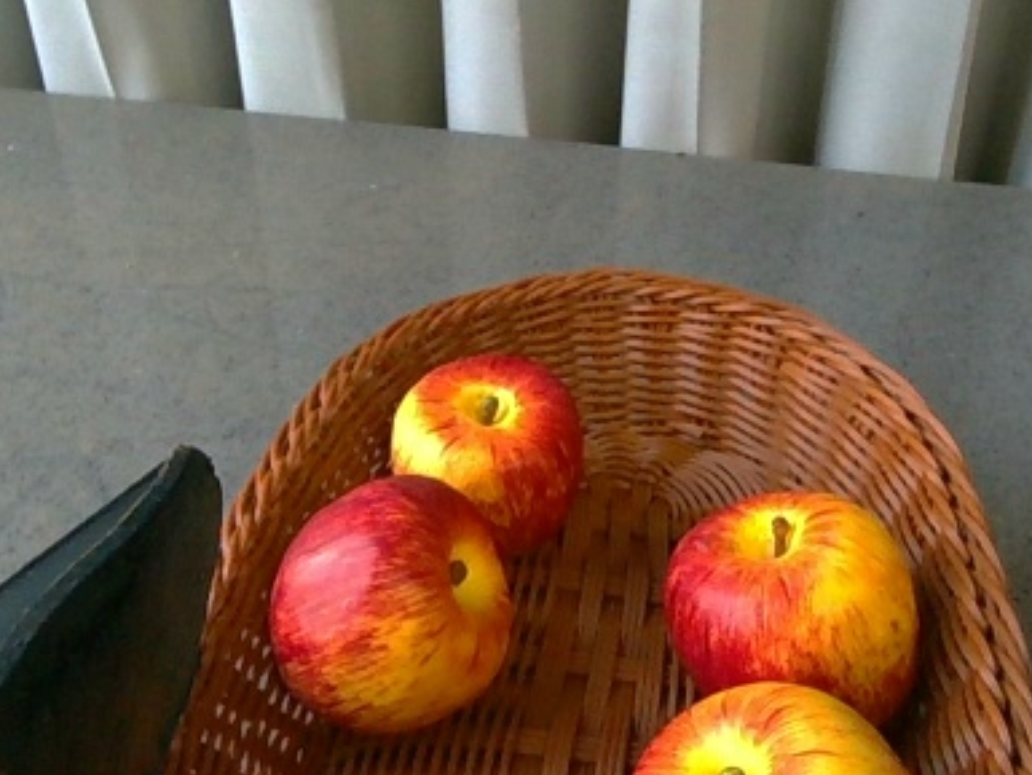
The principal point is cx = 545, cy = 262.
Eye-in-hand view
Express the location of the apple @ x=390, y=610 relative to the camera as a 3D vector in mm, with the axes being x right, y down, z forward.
(-42, 96, 292)
